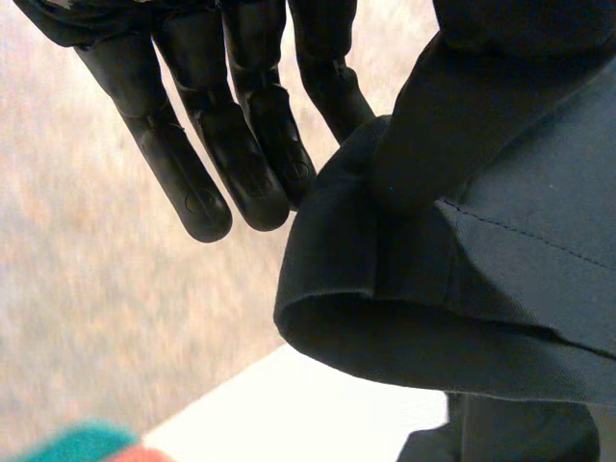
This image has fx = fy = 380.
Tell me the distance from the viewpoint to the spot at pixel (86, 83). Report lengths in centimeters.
It's roughly 63.3 cm from the lens.

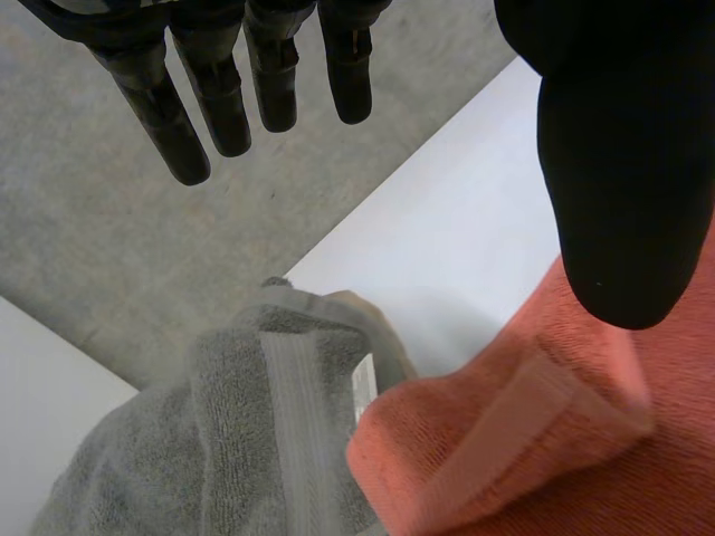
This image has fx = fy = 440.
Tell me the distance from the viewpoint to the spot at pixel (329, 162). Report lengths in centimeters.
It's roughly 65.8 cm from the lens.

